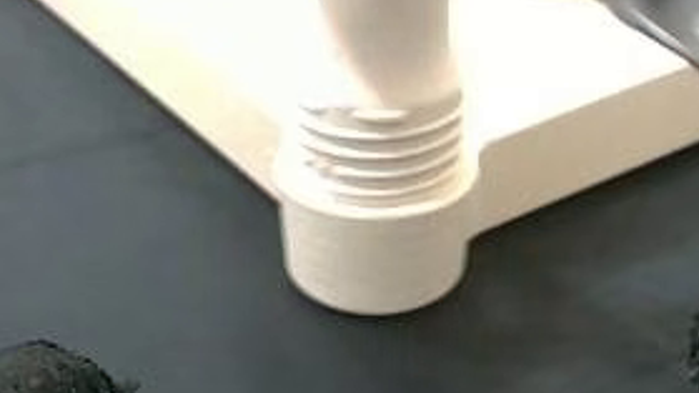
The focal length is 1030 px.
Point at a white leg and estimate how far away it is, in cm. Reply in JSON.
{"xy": [374, 161], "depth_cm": 27.2}
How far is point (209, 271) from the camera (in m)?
0.310
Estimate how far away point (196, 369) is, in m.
0.277
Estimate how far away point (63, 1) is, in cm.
45.5
